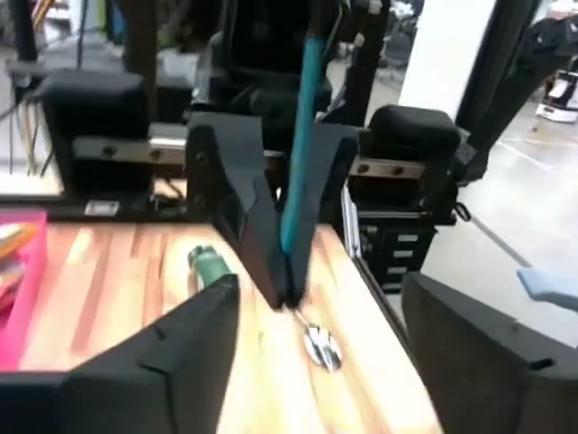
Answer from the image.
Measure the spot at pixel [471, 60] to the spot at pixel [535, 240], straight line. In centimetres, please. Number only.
215
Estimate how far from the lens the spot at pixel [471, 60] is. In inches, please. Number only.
156
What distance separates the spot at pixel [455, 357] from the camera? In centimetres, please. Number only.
8
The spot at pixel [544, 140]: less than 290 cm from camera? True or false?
false
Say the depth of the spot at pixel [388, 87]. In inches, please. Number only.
216
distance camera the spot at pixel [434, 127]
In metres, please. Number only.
0.19
